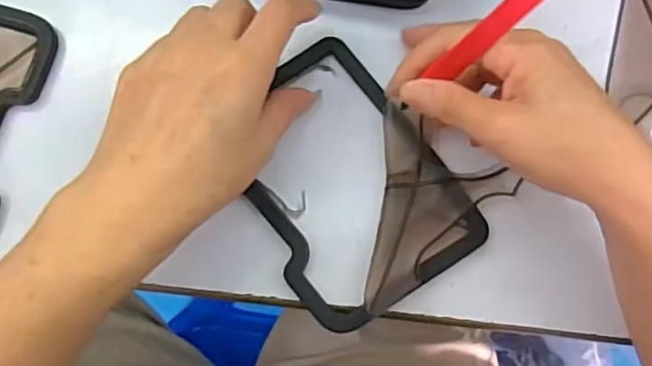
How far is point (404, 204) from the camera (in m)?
0.321
